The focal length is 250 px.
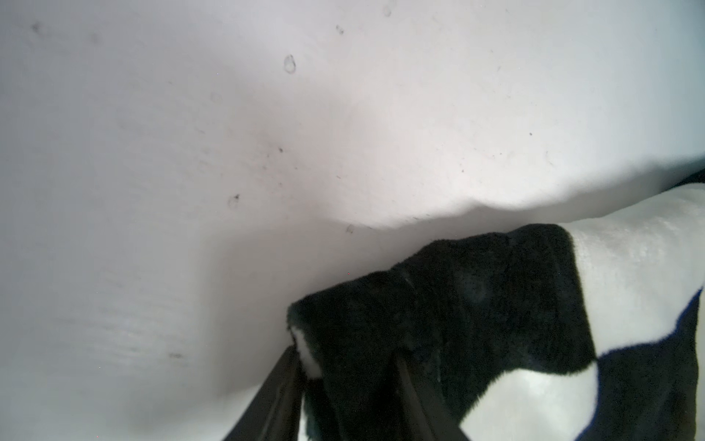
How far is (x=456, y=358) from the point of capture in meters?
0.102

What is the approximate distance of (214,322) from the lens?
8.9 centimetres

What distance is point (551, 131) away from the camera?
136mm

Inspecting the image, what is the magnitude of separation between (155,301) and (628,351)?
249 mm

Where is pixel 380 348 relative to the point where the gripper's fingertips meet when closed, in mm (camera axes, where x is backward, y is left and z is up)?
(11, -11, 8)

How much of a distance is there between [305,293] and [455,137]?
0.093 meters

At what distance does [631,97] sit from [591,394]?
17.5 centimetres

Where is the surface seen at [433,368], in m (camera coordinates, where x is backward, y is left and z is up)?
(-0.096, -0.033, -0.055)

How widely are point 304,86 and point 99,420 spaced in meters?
0.126

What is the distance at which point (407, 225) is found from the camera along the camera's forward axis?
11.0 cm

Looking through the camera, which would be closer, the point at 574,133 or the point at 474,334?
the point at 474,334

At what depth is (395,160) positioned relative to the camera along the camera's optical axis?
105 mm

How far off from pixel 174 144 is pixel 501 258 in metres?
0.136

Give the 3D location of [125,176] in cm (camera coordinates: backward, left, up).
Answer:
(-7.4, 6.8, 1.1)

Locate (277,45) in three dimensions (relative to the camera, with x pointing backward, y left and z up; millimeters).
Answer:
(-85, 25, 55)

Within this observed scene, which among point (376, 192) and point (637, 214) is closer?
point (376, 192)

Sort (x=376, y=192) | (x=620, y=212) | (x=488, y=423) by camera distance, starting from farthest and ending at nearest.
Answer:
(x=620, y=212), (x=488, y=423), (x=376, y=192)

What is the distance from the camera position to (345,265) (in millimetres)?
102

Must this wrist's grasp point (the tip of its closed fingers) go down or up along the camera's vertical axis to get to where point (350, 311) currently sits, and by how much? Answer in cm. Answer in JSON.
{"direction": "up", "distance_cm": 1.9}

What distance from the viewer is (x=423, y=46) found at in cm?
10.4

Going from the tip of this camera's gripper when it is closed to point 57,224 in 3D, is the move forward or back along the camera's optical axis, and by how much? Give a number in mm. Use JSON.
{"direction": "back", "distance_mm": 25}

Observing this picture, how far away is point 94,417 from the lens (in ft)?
0.263

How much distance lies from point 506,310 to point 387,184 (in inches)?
3.06

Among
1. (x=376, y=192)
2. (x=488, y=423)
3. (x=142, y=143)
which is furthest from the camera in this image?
(x=488, y=423)

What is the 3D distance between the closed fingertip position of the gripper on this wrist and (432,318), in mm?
35

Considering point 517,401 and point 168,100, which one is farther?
point 517,401

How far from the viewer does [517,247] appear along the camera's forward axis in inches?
4.66
